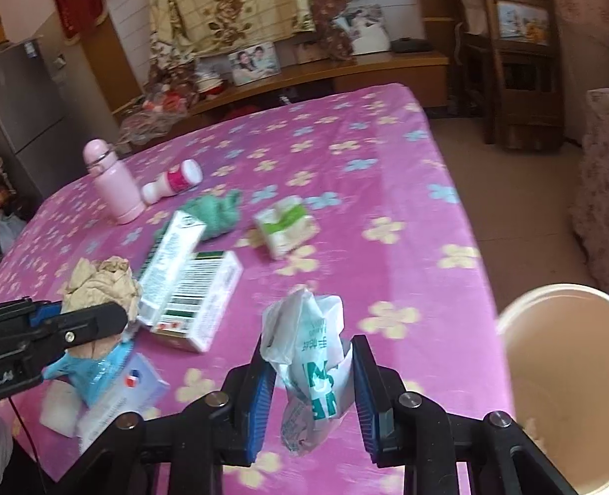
[INFO] depth at the spot at (388,35): 1.30 m
[INFO] the spot at (114,439) depth value: 0.05 m
[INFO] sensor-to-small bottle at (171,182) distance: 0.49 m
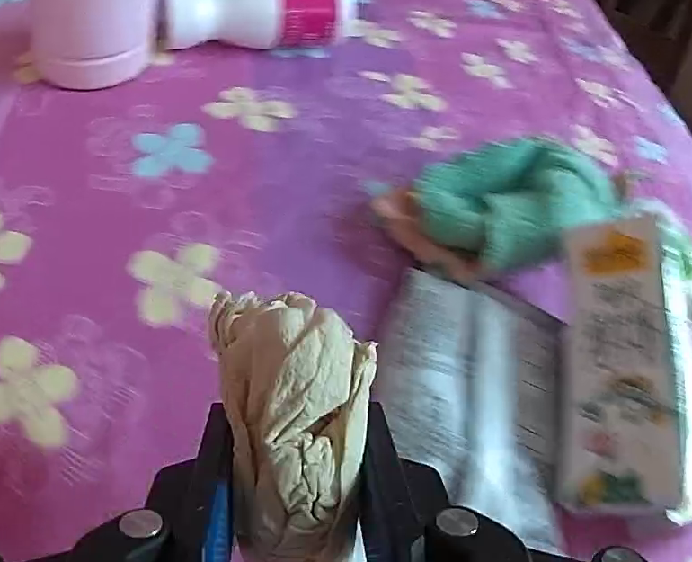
[INFO] depth at the spot at (262,538): 0.10 m
[INFO] the milk carton at (618,370) depth value: 0.19 m
[INFO] sensor-to-spot at (545,150) distance: 0.26 m
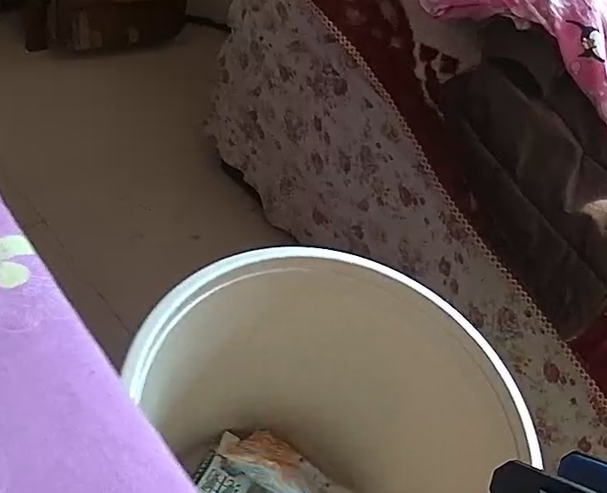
[INFO] depth at the cream round bin at (387,316): 0.39 m
[INFO] the sofa at (387,142) depth value: 0.66 m
[INFO] sensor-to-spot at (398,466) distance: 0.43 m
